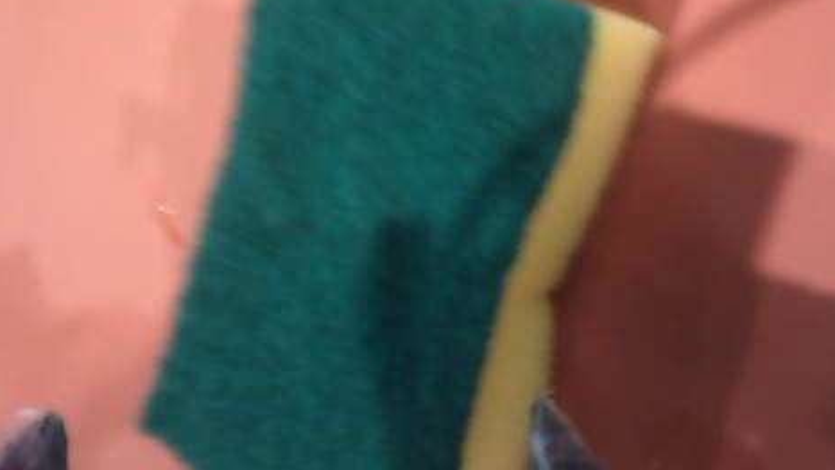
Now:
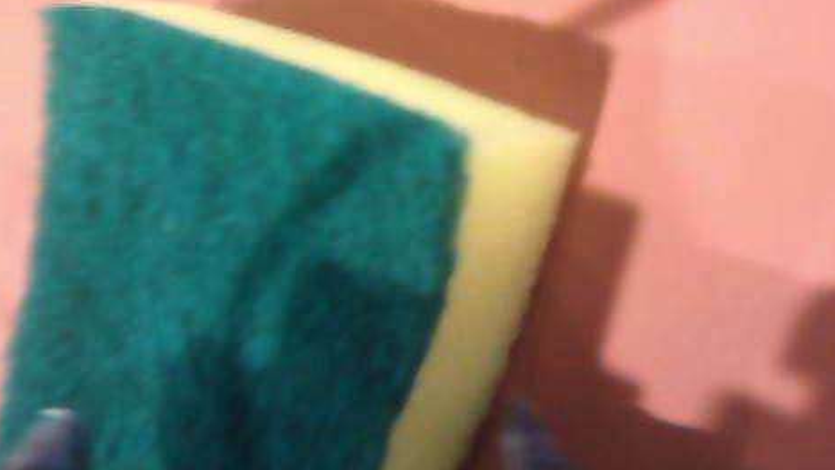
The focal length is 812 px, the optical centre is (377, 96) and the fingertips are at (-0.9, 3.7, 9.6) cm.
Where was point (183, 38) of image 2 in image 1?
out of view
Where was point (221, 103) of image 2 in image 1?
out of view
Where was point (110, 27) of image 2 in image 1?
out of view
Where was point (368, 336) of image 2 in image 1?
[515, 150]
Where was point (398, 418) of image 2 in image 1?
[529, 215]
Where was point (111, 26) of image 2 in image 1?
out of view
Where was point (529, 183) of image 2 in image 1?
[629, 56]
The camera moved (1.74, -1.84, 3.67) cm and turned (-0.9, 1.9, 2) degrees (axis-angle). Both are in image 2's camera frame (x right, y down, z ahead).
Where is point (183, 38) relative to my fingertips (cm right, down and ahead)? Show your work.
Match in image 1: out of view, so can't triangulate
Depth ≈ 9.9 cm
Right of the camera = (x - centre x) * depth / focal length = (183 - 377) * 9.9 / 812 = -2.4 cm
Down from the camera = (y - centre y) * depth / focal length = (38 - 96) * 9.9 / 812 = -0.7 cm
Offset = (right, down, depth) - fingertips = (-2.4, -0.7, 9.9) - (-0.9, 3.7, 9.6) = (-1.5, -4.4, 0.3) cm
Between the fingers? no
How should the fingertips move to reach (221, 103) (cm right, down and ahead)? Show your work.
Match in image 1: out of view, so can't triangulate
Depth ≈ 9.5 cm
Right of the camera = (x - centre x) * depth / focal length = (221 - 377) * 9.5 / 812 = -1.8 cm
Down from the camera = (y - centre y) * depth / focal length = (103 - 96) * 9.5 / 812 = 0.1 cm
Offset = (right, down, depth) - fingertips = (-1.8, 0.1, 9.5) - (-0.9, 3.7, 9.6) = (-0.9, -3.6, -0.1) cm
Between the fingers? no
